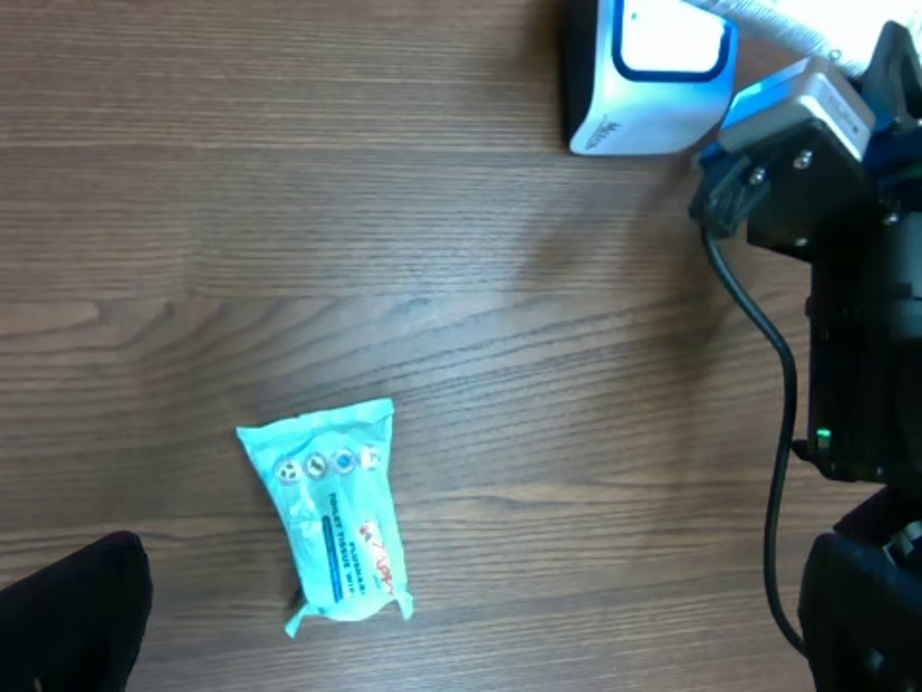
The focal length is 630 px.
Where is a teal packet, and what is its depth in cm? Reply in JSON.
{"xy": [319, 452], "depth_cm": 35.0}
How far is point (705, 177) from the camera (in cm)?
26.3
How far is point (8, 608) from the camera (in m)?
0.070
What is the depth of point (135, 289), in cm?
35.2
